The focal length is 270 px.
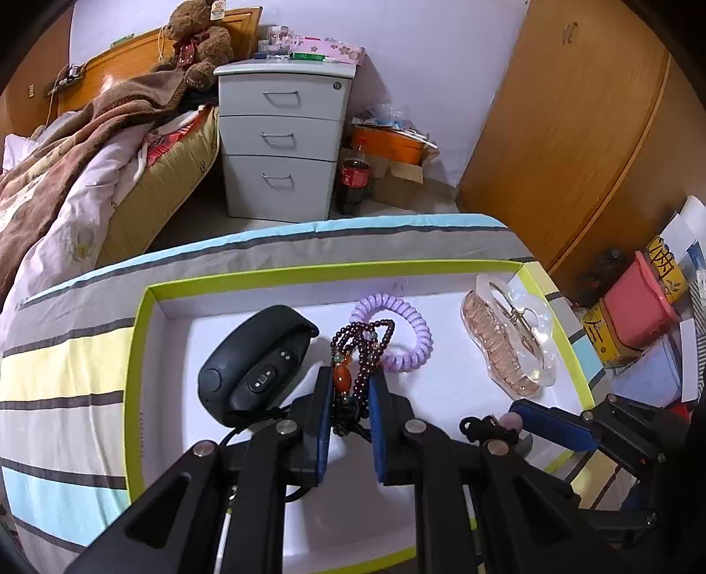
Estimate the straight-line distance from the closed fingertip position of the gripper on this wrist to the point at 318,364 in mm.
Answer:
26

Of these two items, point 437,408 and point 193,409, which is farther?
point 437,408

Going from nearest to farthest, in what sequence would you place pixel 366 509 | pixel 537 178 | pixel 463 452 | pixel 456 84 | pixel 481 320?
pixel 463 452, pixel 366 509, pixel 481 320, pixel 537 178, pixel 456 84

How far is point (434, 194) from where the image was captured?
4.235 ft

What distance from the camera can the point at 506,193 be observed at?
79.6 cm

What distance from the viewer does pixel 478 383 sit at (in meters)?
0.16

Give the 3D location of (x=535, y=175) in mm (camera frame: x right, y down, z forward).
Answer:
(575, -395, 618)

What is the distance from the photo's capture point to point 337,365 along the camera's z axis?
0.12 meters

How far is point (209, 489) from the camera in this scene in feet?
0.17

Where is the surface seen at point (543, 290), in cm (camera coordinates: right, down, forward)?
(20.6, -1.4, 23.4)

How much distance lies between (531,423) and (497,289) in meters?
0.09

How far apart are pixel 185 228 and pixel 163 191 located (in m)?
0.37

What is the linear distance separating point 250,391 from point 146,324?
7.0 centimetres

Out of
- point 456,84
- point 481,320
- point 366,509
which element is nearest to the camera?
point 366,509

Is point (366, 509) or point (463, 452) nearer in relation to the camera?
point (463, 452)

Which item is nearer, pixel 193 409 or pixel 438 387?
pixel 193 409

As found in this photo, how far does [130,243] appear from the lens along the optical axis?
0.44 m

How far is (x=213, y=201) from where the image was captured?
0.95m

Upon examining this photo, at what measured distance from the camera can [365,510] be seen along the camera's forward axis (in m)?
0.11

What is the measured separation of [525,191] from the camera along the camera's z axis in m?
0.68

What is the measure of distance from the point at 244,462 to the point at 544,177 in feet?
2.94

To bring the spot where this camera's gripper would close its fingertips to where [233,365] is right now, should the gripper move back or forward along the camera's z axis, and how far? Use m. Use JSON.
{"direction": "back", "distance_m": 0.042}

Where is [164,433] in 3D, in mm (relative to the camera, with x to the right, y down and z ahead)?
(-97, 68, 106)

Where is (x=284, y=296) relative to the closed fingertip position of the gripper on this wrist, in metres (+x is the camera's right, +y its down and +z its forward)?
(-0.038, -0.040, 0.028)

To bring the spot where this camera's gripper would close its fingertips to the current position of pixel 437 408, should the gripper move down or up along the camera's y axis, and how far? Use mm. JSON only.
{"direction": "down", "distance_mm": 27}

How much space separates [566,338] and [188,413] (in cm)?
25.6

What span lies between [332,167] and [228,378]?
83.1 cm
